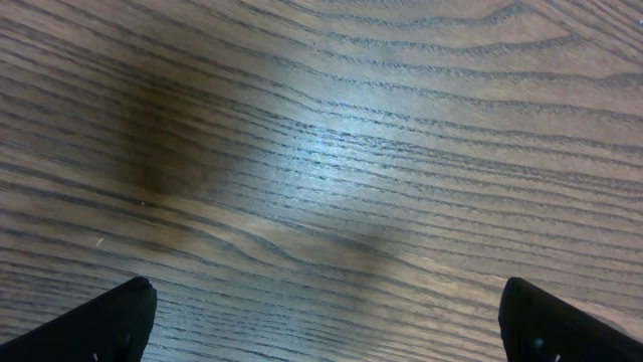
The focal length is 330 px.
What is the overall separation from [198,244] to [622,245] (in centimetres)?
21.5

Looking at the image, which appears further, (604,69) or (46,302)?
(604,69)

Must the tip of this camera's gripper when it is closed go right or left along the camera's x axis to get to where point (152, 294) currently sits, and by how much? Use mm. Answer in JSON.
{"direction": "left", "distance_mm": 49}

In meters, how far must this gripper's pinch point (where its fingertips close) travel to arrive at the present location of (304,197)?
0.047

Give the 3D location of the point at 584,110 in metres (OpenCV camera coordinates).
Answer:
(0.128, -0.035, 0.158)

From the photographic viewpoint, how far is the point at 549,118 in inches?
6.07

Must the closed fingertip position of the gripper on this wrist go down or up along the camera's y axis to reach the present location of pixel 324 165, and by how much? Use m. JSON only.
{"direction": "up", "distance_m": 0.040}

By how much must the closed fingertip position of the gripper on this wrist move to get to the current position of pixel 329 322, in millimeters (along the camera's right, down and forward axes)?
(4, 28, 47)

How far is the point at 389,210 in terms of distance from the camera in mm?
142

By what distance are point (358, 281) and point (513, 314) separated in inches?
2.75

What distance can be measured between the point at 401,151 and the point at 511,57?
67 mm

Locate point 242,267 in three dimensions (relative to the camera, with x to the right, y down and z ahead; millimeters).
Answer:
(-32, 34, 131)

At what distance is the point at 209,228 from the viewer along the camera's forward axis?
0.126 meters

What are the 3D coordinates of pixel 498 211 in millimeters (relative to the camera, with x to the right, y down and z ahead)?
(84, 14, 154)

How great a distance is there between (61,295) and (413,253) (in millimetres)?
139

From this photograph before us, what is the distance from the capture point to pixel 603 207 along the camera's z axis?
16.8 cm

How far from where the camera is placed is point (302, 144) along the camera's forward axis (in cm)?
13.0

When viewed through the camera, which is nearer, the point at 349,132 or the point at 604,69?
the point at 349,132

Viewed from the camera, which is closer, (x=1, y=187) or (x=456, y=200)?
(x=1, y=187)

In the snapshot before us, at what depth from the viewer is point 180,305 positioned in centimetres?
12.7

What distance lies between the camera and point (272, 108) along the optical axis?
0.126 m

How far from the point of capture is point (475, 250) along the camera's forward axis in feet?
0.506

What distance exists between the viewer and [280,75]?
0.125 meters

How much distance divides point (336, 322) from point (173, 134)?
0.102m
